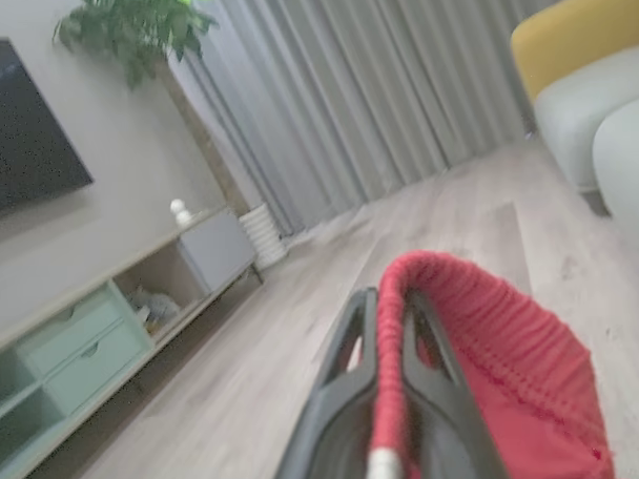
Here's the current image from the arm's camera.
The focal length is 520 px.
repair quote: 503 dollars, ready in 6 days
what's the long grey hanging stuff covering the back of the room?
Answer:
curtains
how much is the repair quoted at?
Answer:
the repair is quoted at 503 dollars.
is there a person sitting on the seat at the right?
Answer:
no, nobody is sitting there.
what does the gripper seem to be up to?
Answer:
holding a red cloth
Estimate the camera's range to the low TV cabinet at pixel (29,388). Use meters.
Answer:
1.71
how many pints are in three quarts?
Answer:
there are 6 pints in three quarts.
